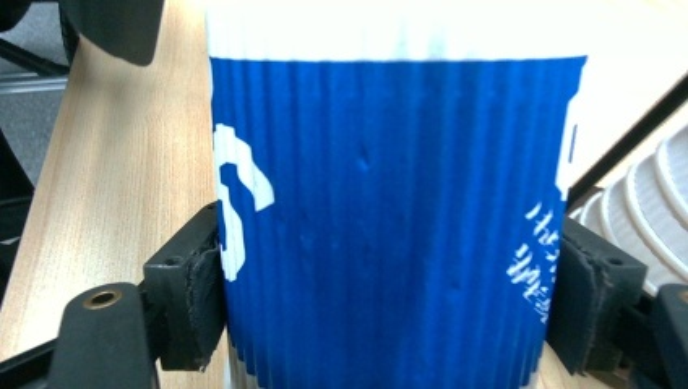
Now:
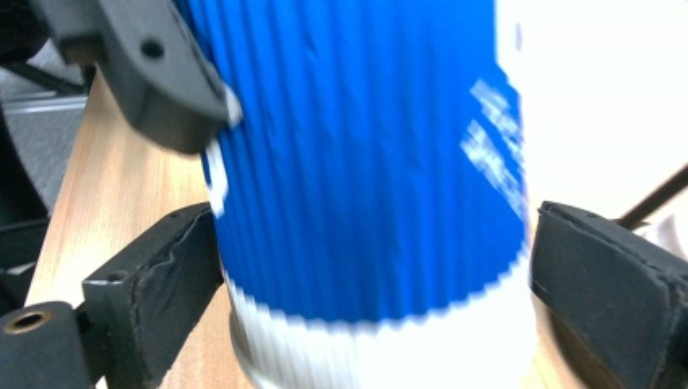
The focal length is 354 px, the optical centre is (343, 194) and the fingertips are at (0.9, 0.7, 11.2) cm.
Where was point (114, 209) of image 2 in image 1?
[99, 177]
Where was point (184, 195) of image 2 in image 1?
[169, 163]
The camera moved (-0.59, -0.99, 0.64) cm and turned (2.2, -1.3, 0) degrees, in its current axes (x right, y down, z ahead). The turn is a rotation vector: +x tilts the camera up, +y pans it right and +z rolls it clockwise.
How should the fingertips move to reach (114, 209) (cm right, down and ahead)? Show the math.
Same point in image 1: (99, 177)
Lens distortion: small
Corrected for the turn = (99, 177) rotated by (-2.2, 1.3, 0) degrees = (111, 191)
Parallax in y = 191 - 209 = -18 px
Pixels from centre = 191 - 194 = -3 px
Depth = (focal length * move down - pixels from centre * move ahead) / parallax = (354 * (-0.99) - (-3) * 0.64) / (-18) = (-350.46 - (-1.92)) / (-18) = -348.54 / (-18) = 19.4 cm
Right of the camera = (x - centre x) * depth / focal length = (114 - 343) * 19.4 / 354 = -12.5 cm
Down from the camera = (y - centre y) * depth / focal length = (209 - 194) * 19.4 / 354 = 0.8 cm
Offset = (right, down, depth) - fingertips = (-12.5, 0.8, 19.4) - (0.9, 0.7, 11.2) = (-13.4, 0.1, 8.2) cm
Between the fingers? no
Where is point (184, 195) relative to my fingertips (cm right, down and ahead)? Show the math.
Same point in image 1: (169, 163)
Lens distortion: small
Corrected for the turn = (169, 163) rotated by (-2.2, 1.3, 0) degrees = (179, 177)
Parallax in y = 177 - 195 = -18 px
Pixels from centre = 177 - 194 = -17 px
Depth = (focal length * move down - pixels from centre * move ahead) / parallax = (354 * (-0.99) - (-17) * 0.64) / (-18) = (-350.46 - (-10.88)) / (-18) = -339.58 / (-18) = 18.9 cm
Right of the camera = (x - centre x) * depth / focal length = (184 - 343) * 18.9 / 354 = -8.5 cm
Down from the camera = (y - centre y) * depth / focal length = (195 - 194) * 18.9 / 354 = 0.1 cm
Offset = (right, down, depth) - fingertips = (-8.5, 0.1, 18.9) - (0.9, 0.7, 11.2) = (-9.4, -0.6, 7.7) cm
Between the fingers? no
